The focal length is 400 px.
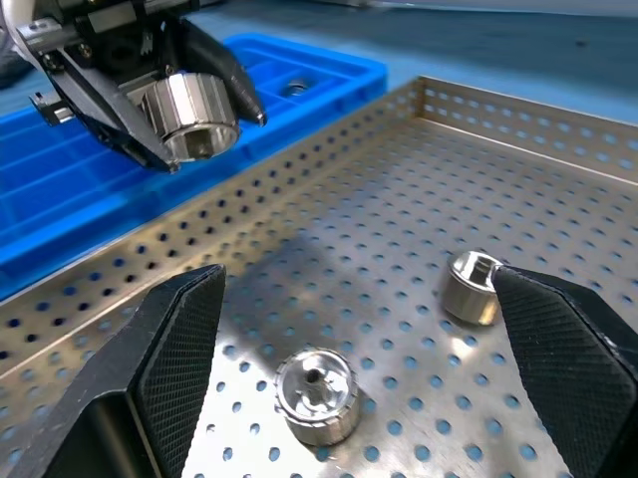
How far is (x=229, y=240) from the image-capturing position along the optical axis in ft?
0.91

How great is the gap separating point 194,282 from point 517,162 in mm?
297

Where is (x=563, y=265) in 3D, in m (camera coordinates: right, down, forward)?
(0.144, 0.013, 0.224)

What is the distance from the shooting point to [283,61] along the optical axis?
414 mm

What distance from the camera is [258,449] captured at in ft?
0.56

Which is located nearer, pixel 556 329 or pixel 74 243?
pixel 556 329

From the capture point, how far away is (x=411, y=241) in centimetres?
25.5

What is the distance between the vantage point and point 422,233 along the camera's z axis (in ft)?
0.85

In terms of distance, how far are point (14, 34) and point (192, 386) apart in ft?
0.57

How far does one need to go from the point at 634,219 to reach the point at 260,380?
0.25 m

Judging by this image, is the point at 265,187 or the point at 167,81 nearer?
the point at 167,81

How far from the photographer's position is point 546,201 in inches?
10.47

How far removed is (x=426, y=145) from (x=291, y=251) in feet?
0.54

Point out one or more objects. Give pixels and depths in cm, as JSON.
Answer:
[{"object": "roller", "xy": [190, 119], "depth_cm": 14.0}]

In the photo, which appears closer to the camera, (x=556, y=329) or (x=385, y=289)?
(x=556, y=329)

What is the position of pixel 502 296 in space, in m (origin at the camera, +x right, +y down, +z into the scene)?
(0.046, 0.013, 0.096)

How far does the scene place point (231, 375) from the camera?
0.657 ft

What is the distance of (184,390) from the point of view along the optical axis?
72 mm
